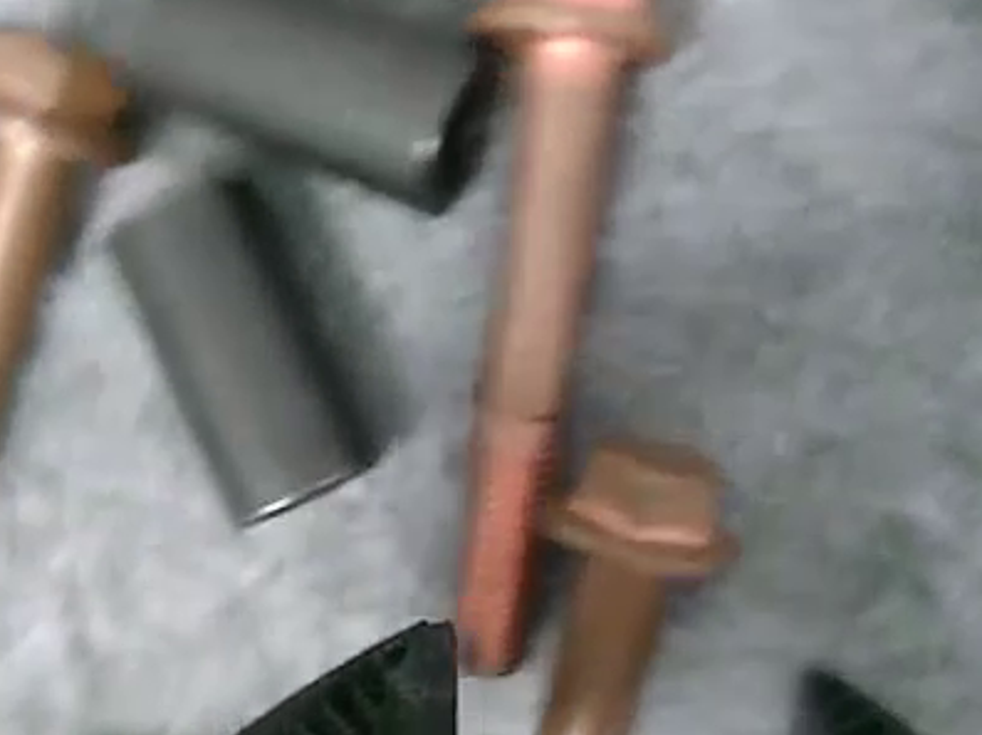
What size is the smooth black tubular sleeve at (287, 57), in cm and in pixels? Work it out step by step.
Real size: about 3.5 cm
Endpoints: (148, 0), (482, 138)
Size in pixels = sqrt((482 - 148)^2 + (138 - 0)^2) = 361 px
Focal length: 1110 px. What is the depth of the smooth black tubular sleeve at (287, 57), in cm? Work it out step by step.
Depth = focal length * real size / size in pixels = 1110 * 3.5 / 361 = 10.8 cm
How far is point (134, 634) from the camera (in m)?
0.138
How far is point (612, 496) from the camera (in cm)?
11.0
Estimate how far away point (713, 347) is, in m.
0.119
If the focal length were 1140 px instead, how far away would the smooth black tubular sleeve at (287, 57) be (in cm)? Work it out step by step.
Depth = focal length * real size / size in pixels = 1140 * 3.5 / 361 = 11.1 cm
